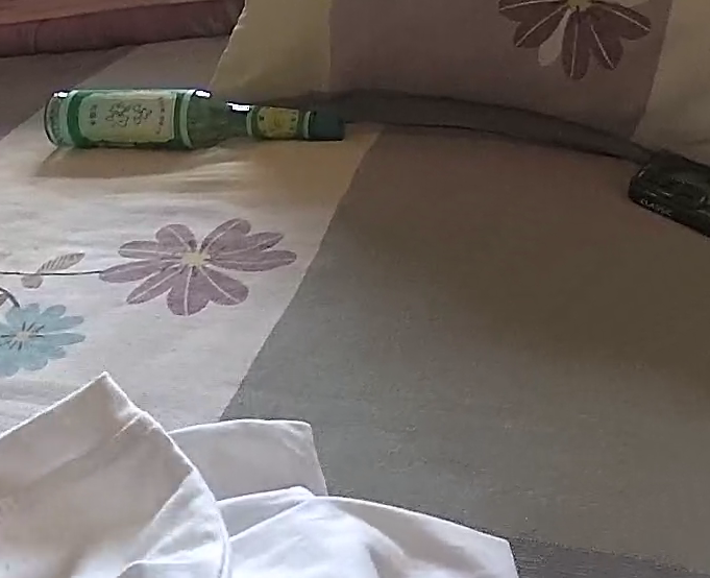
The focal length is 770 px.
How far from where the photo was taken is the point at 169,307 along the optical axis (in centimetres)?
40.8

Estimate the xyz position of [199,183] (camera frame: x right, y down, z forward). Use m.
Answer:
(-0.105, -0.075, 0.534)

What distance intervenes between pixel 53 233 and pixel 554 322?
12.69 inches

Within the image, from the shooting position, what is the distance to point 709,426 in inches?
12.58

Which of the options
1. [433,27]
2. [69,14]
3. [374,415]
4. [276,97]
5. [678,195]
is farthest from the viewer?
[69,14]

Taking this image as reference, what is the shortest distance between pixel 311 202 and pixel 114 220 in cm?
13.1

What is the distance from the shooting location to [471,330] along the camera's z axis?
14.91 inches

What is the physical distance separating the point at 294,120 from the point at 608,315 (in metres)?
0.290

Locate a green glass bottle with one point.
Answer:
(160, 121)

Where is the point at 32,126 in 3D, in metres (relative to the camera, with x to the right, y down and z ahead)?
(-0.288, -0.162, 0.675)

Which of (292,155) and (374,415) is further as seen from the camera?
(292,155)

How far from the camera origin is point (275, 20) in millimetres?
596

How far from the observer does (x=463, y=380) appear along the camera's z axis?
347mm

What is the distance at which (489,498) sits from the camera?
0.940 feet

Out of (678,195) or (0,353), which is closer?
(0,353)

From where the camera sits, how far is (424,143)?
56.5 cm

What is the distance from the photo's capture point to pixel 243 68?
614mm

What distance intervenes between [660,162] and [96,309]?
38.9 cm
